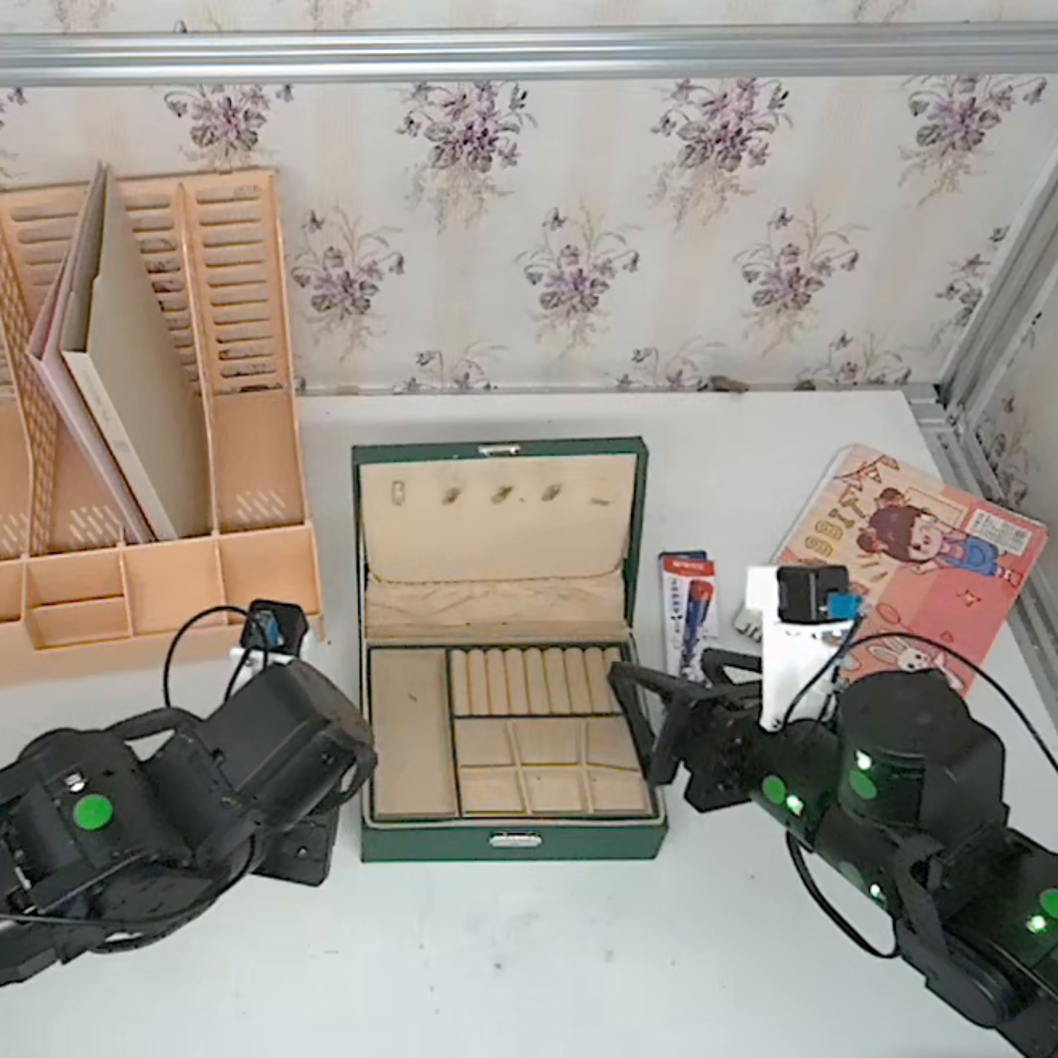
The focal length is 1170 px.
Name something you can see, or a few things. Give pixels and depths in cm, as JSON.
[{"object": "beige folder in organizer", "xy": [121, 366], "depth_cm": 101.1}]
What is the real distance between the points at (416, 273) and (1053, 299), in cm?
62.1
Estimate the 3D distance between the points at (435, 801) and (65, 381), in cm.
42.0
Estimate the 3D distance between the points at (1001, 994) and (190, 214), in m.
0.829
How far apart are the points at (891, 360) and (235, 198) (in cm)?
71.9
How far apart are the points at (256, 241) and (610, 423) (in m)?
0.409
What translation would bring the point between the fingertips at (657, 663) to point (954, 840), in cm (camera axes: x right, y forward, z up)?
8.4, -20.7, -5.3
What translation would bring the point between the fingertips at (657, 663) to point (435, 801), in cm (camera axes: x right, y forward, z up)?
-13.2, 15.2, -12.6
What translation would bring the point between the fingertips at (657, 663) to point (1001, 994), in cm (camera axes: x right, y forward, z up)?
9.7, -22.3, -11.7
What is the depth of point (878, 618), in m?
1.056
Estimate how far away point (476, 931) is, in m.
0.881
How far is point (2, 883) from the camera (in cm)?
45.5
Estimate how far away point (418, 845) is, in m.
0.885
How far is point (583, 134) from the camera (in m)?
1.067
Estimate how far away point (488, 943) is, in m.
0.872
